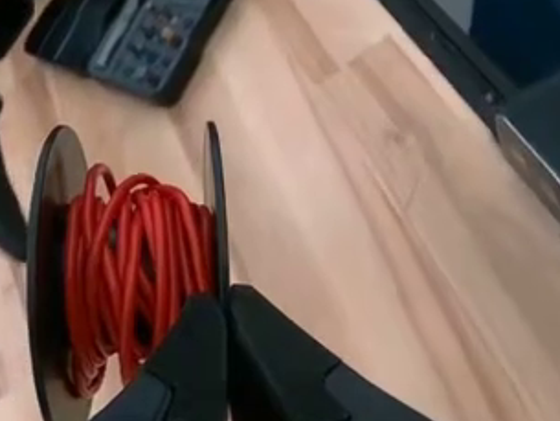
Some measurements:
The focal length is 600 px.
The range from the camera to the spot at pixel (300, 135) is 35 cm.
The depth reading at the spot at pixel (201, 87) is 40 cm.
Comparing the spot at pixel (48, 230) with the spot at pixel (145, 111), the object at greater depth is the spot at pixel (145, 111).
